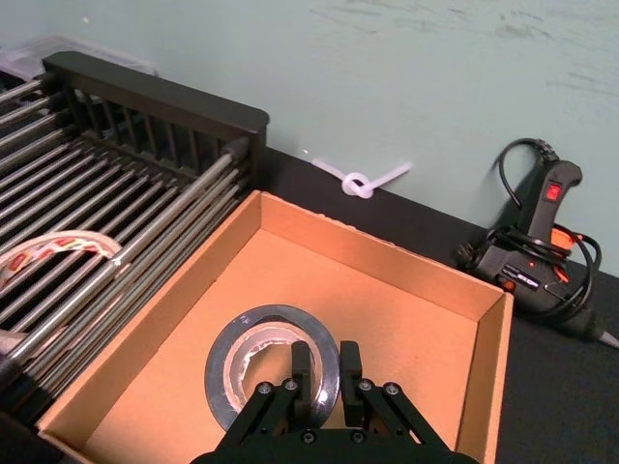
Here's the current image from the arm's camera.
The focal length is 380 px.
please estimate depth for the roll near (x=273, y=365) 244 millimetres
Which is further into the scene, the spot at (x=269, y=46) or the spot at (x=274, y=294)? The spot at (x=269, y=46)
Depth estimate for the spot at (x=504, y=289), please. 276 millimetres
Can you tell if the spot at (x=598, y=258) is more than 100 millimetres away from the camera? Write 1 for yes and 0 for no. 1
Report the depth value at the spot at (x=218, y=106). 290 millimetres
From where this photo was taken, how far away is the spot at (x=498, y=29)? 249 millimetres
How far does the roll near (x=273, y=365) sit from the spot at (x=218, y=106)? 194 millimetres
